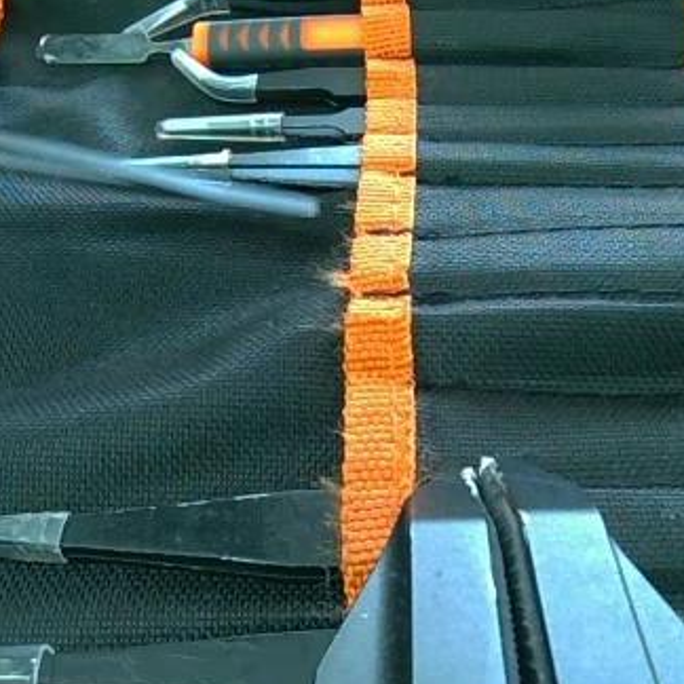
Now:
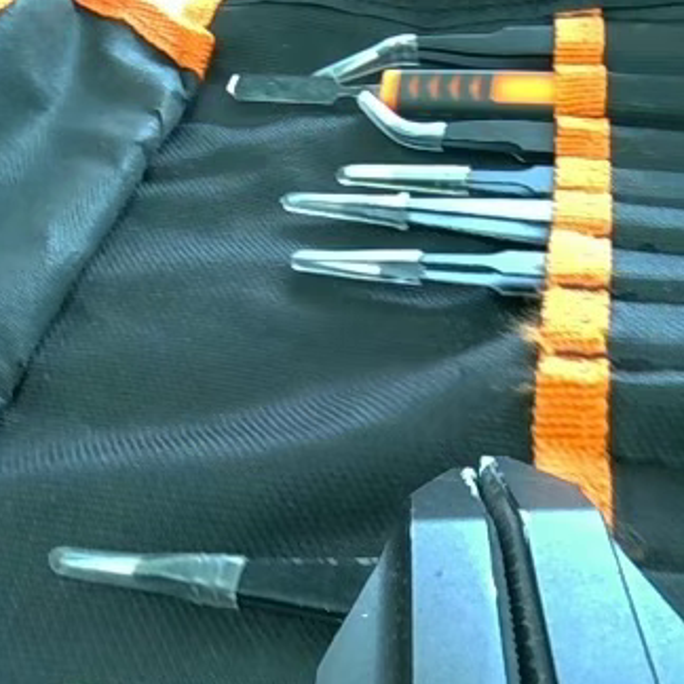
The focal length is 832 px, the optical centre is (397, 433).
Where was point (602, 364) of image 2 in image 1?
[406, 300]
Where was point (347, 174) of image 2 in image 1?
[164, 128]
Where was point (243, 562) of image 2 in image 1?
[66, 517]
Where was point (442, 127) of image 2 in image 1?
[255, 79]
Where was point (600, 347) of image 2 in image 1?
[404, 284]
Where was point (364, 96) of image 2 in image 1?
[176, 52]
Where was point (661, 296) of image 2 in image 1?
[462, 228]
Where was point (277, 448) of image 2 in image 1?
[97, 404]
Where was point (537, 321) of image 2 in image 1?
[345, 267]
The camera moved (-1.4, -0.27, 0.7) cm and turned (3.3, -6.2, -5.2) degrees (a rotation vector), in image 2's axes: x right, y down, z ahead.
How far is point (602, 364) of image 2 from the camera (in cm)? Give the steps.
In image 1: (406, 300)
Lens distortion: small
With the camera's turn undone = (406, 300) rotated by (-3.3, 6.2, 5.2) degrees = (506, 353)
Parallax in x = 506 - 602 = -96 px
Pixels from centre = 506 - 397 = 109 px
Depth = (focal length · move right - pixels from centre · move ahead) / parallax = (832 · (-1.4) - 109 · 0.7) / (-96) = (-1164.8 - 76.3) / (-96) = -1241.1 / (-96) = 12.9 cm
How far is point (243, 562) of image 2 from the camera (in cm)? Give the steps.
In image 1: (66, 517)
Lens distortion: small
With the camera's turn undone = (66, 517) rotated by (-3.3, 6.2, 5.2) degrees = (156, 536)
Parallax in x = 156 - 243 = -87 px
Pixels from centre = 156 - 397 = -241 px
Depth = (focal length · move right - pixels from centre · move ahead) / parallax = (832 · (-1.4) - (-241) · 0.7) / (-87) = (-1164.8 - (-168.7)) / (-87) = -996.1 / (-87) = 11.4 cm
